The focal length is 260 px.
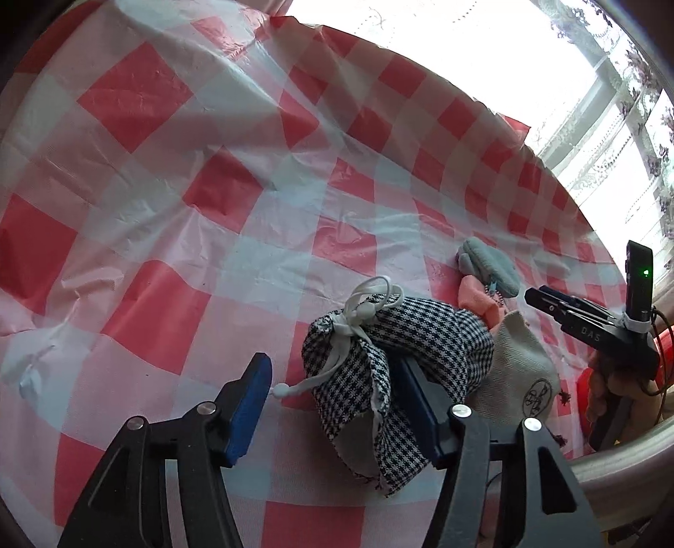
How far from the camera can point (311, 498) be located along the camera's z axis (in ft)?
0.343

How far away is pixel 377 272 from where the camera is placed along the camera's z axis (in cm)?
21.2

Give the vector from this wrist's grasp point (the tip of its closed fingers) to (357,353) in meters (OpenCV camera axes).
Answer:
(0.011, -0.009, -0.025)

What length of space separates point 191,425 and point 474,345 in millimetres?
125

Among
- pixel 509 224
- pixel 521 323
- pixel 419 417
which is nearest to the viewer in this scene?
pixel 419 417

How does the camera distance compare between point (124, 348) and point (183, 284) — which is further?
point (183, 284)

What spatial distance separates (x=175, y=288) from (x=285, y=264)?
0.078 m

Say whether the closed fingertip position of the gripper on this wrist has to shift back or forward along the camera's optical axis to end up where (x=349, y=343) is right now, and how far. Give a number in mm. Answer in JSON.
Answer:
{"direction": "back", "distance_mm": 21}

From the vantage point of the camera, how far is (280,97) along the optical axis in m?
0.186

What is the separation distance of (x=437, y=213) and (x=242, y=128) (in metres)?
0.264

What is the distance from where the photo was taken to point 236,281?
0.158 metres

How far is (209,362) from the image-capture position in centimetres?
12.5

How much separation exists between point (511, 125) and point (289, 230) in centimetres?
43.5

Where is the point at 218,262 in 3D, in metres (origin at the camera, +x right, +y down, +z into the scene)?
(-0.075, -0.019, 0.160)

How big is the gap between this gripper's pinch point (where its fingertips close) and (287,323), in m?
0.041

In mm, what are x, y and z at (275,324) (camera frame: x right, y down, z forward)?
(-35, 20, 153)

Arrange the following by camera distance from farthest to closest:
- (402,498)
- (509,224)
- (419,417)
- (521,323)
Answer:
(509,224)
(521,323)
(402,498)
(419,417)

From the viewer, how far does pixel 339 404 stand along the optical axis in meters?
0.103

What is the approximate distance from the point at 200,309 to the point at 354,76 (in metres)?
0.348

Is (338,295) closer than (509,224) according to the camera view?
Yes

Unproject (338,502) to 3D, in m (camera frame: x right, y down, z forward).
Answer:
(0.003, 0.115, 0.107)

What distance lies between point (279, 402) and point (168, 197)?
147 mm

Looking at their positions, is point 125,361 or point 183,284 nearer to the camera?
point 125,361

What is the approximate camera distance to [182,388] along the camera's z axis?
11.1 cm

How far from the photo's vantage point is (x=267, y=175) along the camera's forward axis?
207 mm

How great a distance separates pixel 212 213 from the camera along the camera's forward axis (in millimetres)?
172

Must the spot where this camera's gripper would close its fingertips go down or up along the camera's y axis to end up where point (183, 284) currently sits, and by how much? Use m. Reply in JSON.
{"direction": "up", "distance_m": 0.039}
